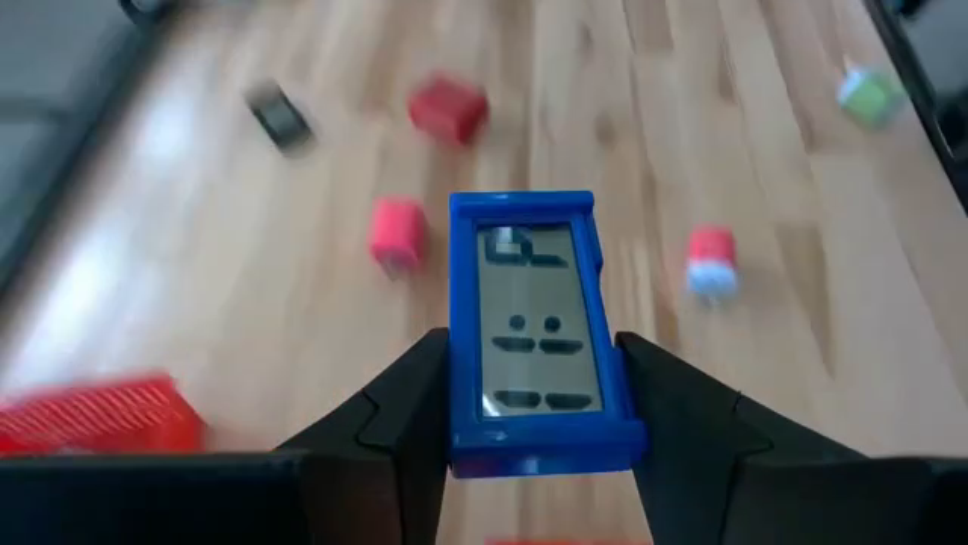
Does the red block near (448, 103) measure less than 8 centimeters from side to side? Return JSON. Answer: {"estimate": true}
